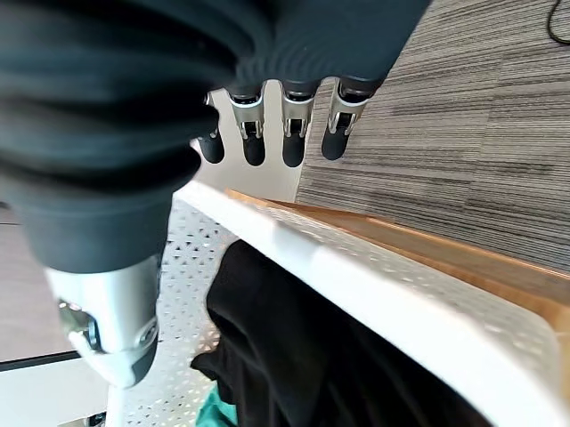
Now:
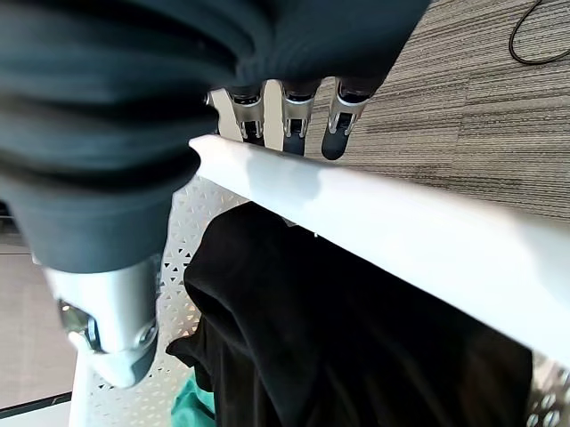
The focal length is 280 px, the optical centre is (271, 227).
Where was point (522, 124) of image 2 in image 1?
[556, 107]
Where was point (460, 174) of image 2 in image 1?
[488, 159]
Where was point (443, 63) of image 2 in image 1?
[475, 43]
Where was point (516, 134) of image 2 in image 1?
[549, 118]
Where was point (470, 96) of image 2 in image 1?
[503, 77]
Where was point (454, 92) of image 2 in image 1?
[486, 72]
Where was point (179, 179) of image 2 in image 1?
on the gripper
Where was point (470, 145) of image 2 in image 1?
[500, 128]
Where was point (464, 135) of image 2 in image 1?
[494, 118]
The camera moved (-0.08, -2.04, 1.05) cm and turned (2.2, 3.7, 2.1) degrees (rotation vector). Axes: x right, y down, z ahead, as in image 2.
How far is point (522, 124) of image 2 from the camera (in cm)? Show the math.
In image 1: (556, 107)
Lens distortion: small
Corrected for the turn = (556, 107) rotated by (-2.2, -3.7, -2.1) degrees = (514, 117)
Shift in x = 514 - 522 = -8 px, too small to triangulate
Estimated depth ≈ 54.7 cm
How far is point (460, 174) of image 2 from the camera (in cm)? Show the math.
In image 1: (488, 159)
Lens distortion: small
Corrected for the turn = (488, 159) rotated by (-2.2, -3.7, -2.1) degrees = (456, 166)
Shift in y = 166 - 174 = -8 px, too small to triangulate
Estimated depth ≈ 62.7 cm
